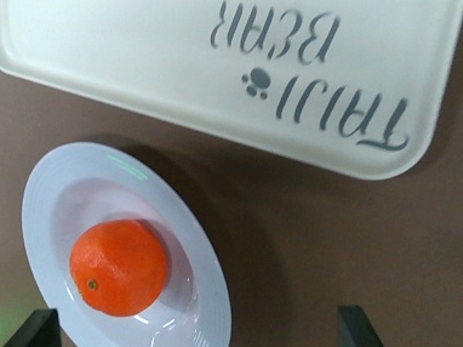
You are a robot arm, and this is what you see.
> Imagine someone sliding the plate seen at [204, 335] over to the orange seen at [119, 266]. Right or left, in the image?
Left.
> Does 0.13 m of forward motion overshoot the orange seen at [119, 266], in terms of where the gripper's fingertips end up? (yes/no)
No.
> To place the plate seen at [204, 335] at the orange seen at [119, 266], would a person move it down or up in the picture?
Up.
